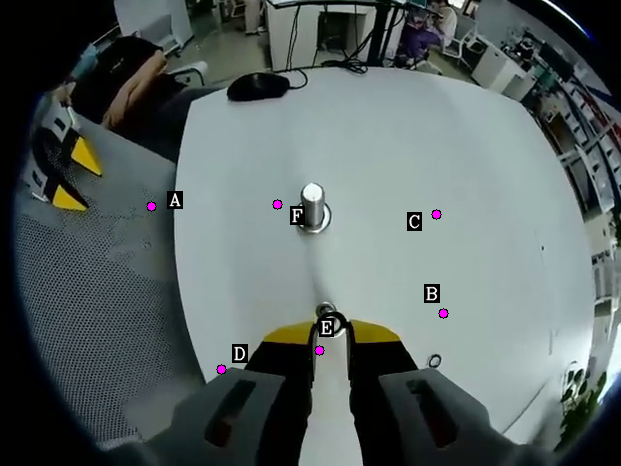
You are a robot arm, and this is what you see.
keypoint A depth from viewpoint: 8.1 in
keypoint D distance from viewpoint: 6.5 in
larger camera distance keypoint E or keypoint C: keypoint C
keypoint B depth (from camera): 7.7 in
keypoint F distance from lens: 8.8 in
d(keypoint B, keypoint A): 15.5 in
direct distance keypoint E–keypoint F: 6.4 in
